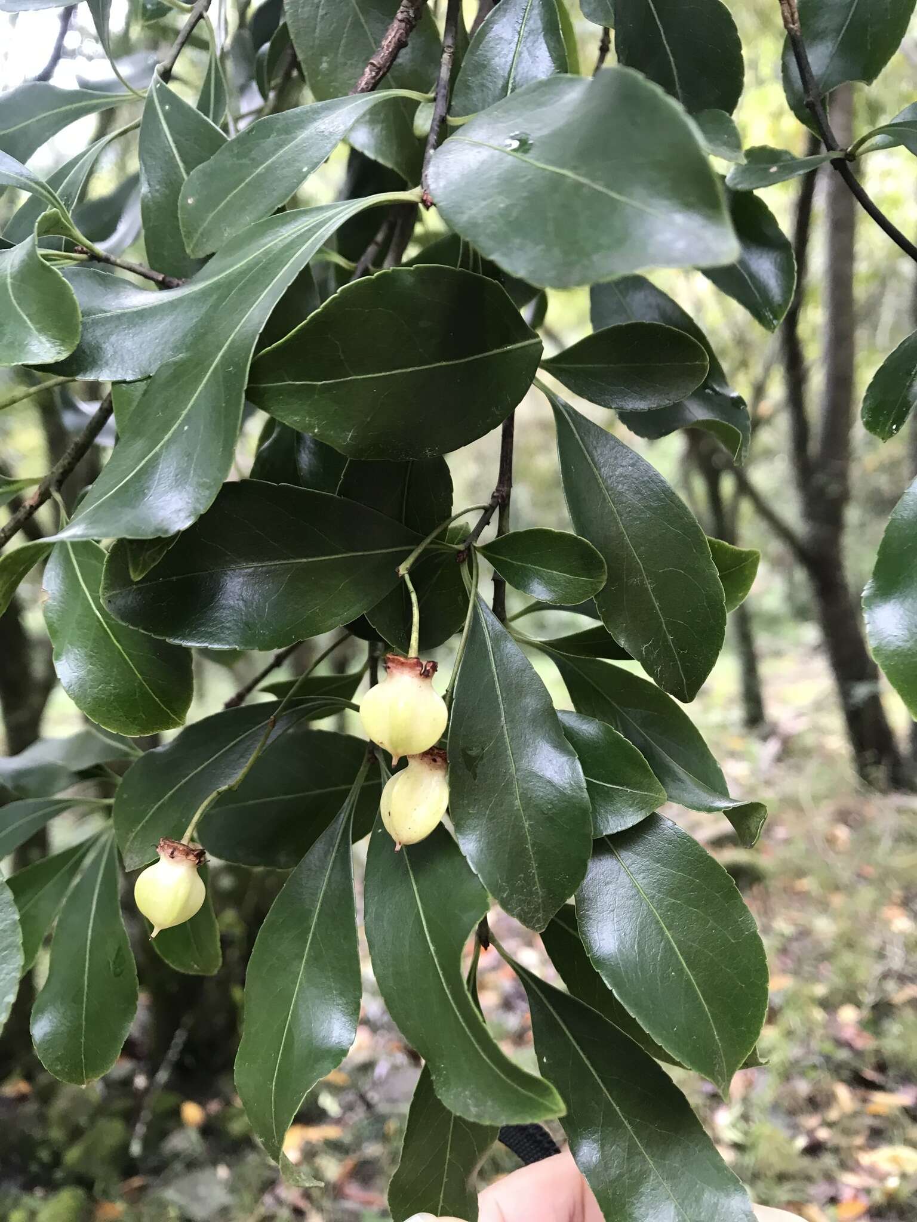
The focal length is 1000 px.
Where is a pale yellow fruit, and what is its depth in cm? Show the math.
Pixel: (405, 707)
Opposite edges: (396, 761), (408, 657)
Apparent size = √((408 − 396)² + (761 − 657)²) = 105 px
Physical size ≈ 1.5 cm
Distance = focal length × physical size ÷ apparent size = 1000 × 1.5 ÷ 105 = 14.3 cm
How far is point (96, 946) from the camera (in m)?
0.195
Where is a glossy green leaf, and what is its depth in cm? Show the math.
Pixel: (302, 986)
Opposite edges: (265, 1148), (357, 788)
Apparent size = √((357 − 265)² + (1148 − 788)²) = 372 px
Physical size ≈ 5.8 cm
Distance = focal length × physical size ÷ apparent size = 1000 × 5.8 ÷ 372 = 15.6 cm
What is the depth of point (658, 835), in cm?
16.3
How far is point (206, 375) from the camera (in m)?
0.131
